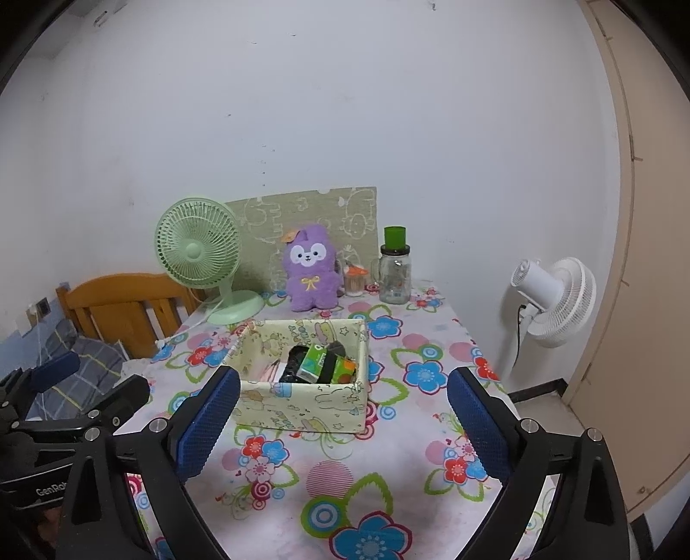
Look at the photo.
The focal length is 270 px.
### In this photo, does pixel (214, 496) lie less than 160 millimeters from the point the shot was taken from? Answer yes or no.
No

### Can you tell how far pixel (534, 149) is from the camera?
591 millimeters

### Give the depth of pixel (403, 369) relative to the camera.
446 millimeters

### Does pixel (429, 485) lie farther from the camera than pixel (483, 309)? Answer yes or no.
No

### I want the one farther from the camera, pixel (352, 142) or pixel (298, 353).
Pixel (352, 142)

